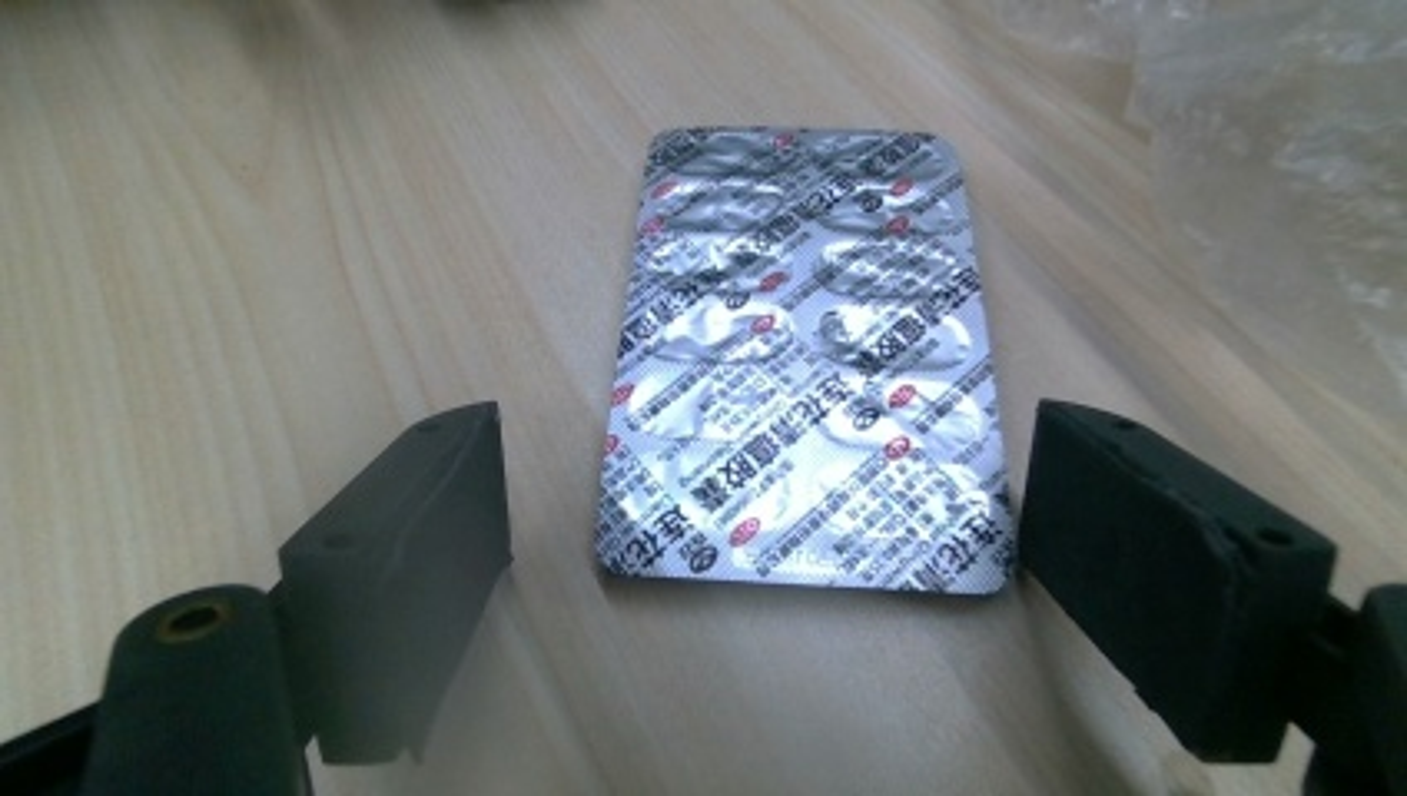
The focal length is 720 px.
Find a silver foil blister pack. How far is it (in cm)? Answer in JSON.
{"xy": [804, 469], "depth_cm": 10.7}
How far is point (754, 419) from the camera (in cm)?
11.1
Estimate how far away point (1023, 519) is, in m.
0.10
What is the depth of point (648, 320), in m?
0.12
